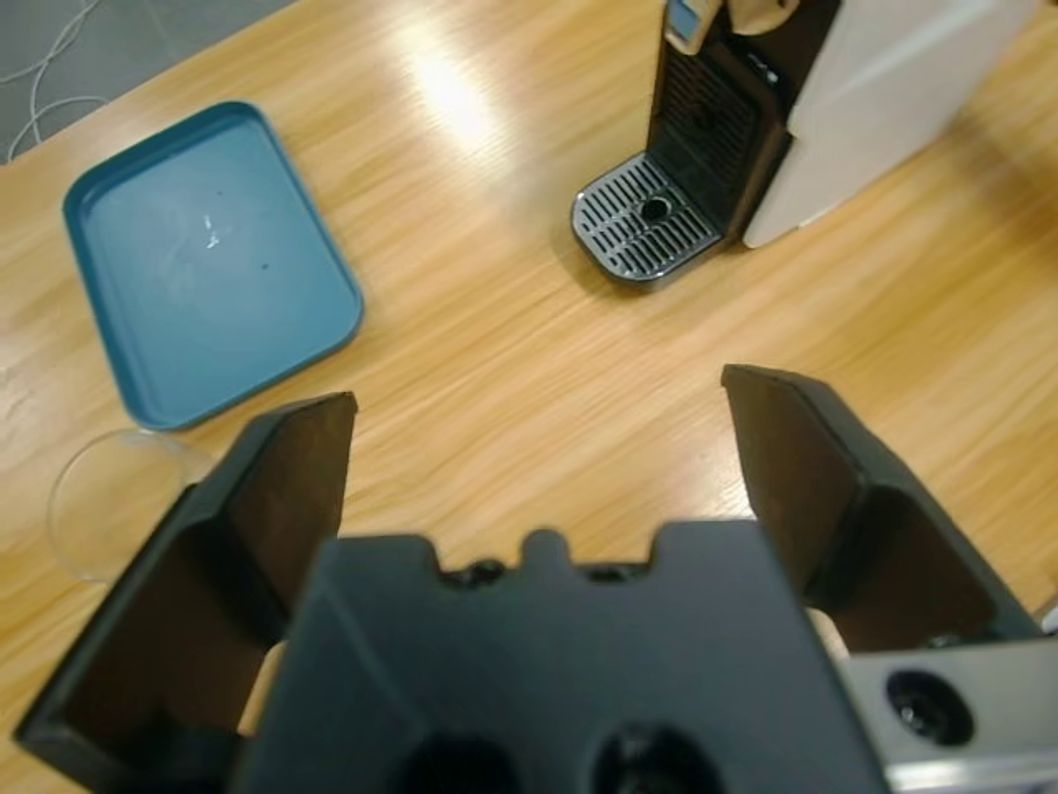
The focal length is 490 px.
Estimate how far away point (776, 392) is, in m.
0.10
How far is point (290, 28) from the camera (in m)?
0.40
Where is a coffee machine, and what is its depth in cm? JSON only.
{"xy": [791, 100], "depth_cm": 21.5}
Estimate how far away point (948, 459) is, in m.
0.29
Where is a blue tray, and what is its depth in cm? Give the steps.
Pixel: (219, 280)
Edge pixels: (97, 320), (313, 205)
Span in pixels = √((313 - 97)² + (320 - 205)²) = 245 px
Real span ≈ 16.8 cm
Distance from the camera = focal length · real span / span in pixels = 490 · 16.8 / 245 = 33.6 cm
